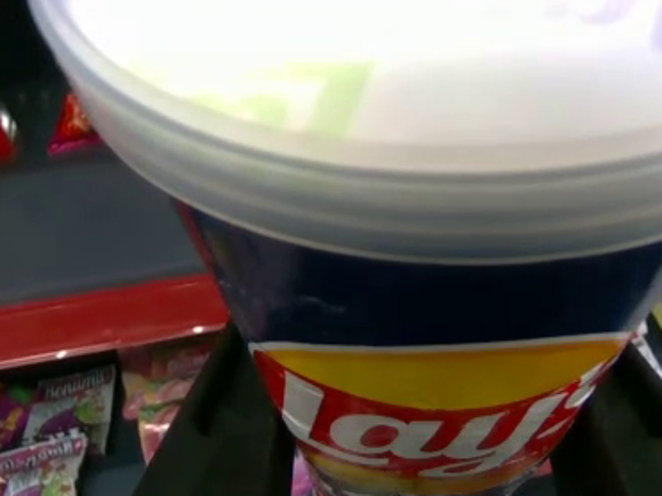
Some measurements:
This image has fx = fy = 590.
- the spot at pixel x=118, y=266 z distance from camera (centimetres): 37
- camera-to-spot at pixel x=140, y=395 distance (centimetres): 75
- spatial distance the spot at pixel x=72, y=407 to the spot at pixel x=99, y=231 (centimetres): 46
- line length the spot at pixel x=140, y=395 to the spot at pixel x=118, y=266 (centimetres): 44
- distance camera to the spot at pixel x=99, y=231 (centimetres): 40
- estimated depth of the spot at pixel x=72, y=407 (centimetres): 76
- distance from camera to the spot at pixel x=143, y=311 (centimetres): 36
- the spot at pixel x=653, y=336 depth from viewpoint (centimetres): 81
